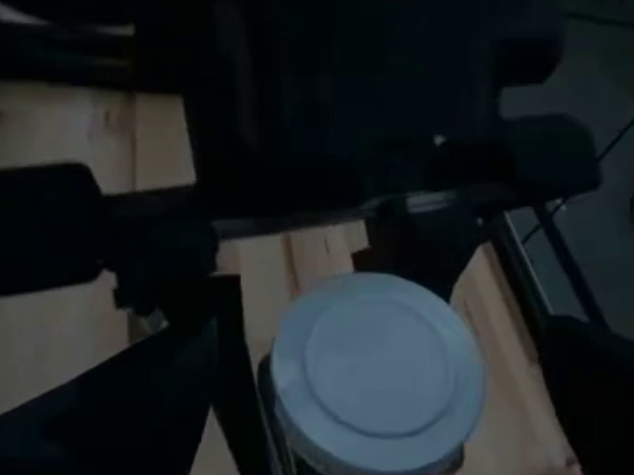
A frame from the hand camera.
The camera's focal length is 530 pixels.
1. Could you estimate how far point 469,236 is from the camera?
15.5 centimetres
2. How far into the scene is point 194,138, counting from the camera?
15.2 centimetres
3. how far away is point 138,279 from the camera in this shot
13.2 centimetres
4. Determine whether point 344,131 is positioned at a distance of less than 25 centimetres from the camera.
yes
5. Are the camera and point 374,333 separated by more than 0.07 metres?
yes
